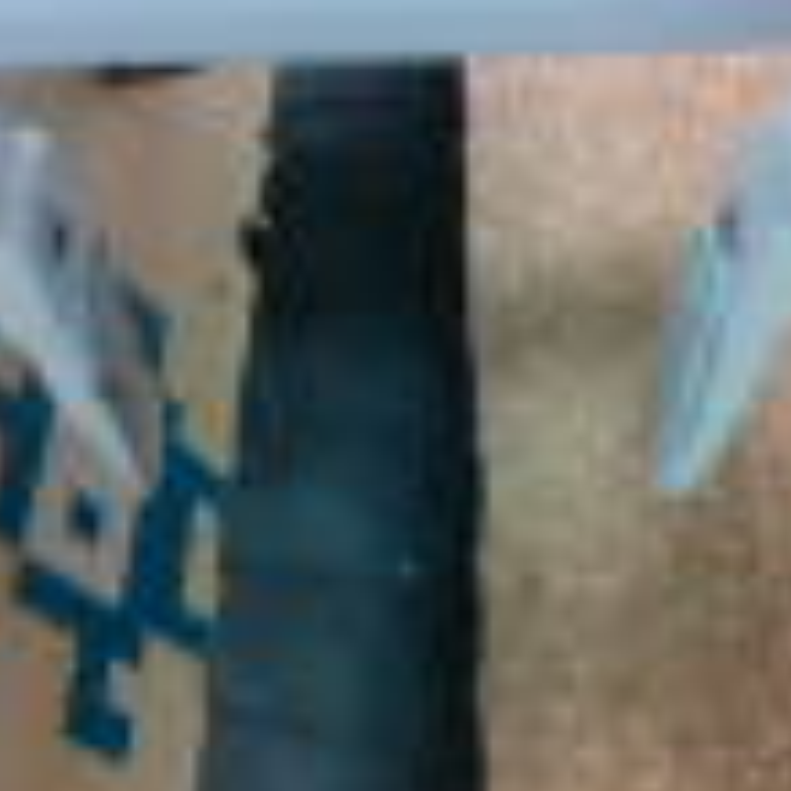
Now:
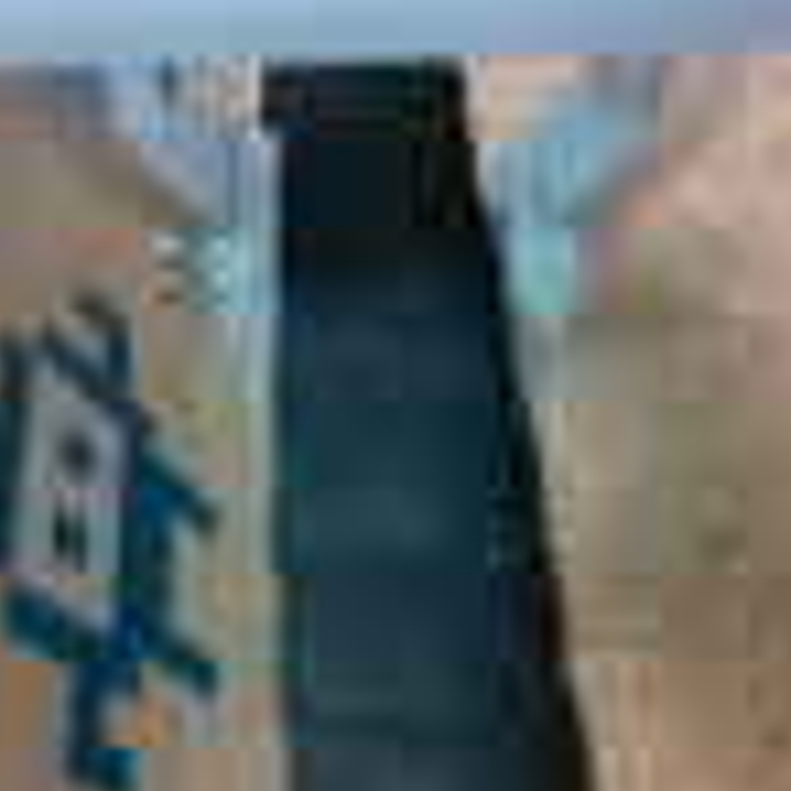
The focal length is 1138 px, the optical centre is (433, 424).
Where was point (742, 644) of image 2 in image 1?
out of view
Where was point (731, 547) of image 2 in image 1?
out of view
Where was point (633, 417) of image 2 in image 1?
out of view
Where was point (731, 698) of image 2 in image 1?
out of view
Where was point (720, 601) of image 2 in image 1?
out of view
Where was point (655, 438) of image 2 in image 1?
out of view
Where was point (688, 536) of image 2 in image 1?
out of view
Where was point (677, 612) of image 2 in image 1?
out of view
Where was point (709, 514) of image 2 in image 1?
out of view
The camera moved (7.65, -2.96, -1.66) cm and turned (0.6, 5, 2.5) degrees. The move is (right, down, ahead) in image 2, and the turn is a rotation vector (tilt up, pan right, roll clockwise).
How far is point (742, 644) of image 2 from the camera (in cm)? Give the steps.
Match in image 1: out of view, so can't triangulate
Depth ≈ 25.6 cm
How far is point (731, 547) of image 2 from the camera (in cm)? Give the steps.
Match in image 1: out of view, so can't triangulate
Depth ≈ 26.7 cm
